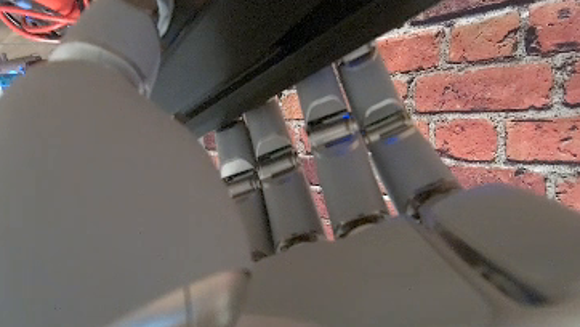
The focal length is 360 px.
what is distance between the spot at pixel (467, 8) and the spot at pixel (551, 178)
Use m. 0.248 m.
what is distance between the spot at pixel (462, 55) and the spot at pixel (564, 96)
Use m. 0.134 m.
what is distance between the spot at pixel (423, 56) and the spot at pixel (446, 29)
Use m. 0.046 m.
